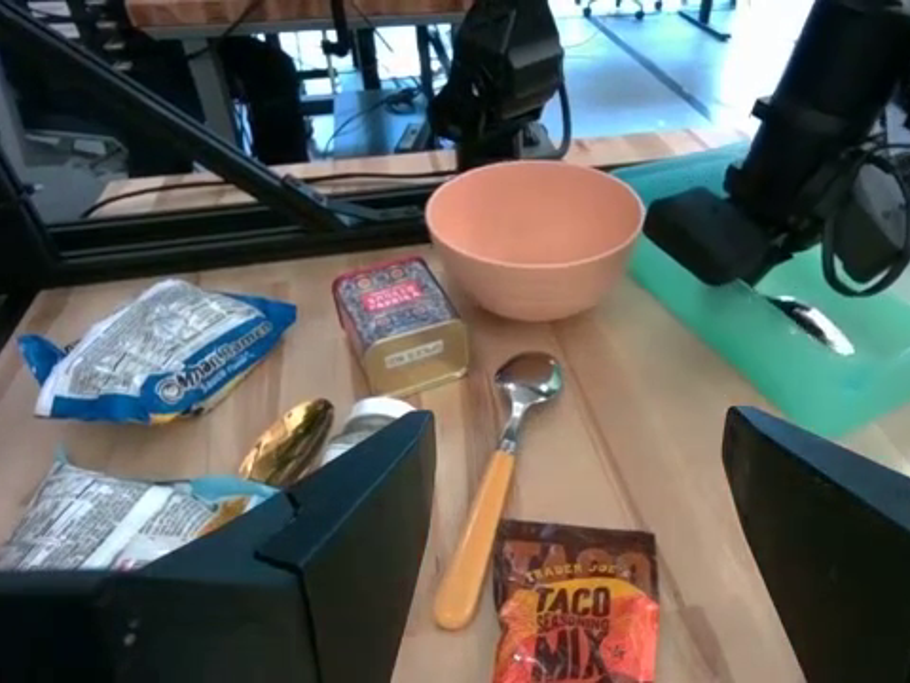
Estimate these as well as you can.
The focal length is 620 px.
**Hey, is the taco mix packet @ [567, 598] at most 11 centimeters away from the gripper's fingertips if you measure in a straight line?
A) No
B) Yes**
A

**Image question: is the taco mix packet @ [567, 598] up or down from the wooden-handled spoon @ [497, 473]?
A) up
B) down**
B

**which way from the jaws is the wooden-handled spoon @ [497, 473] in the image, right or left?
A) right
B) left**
B

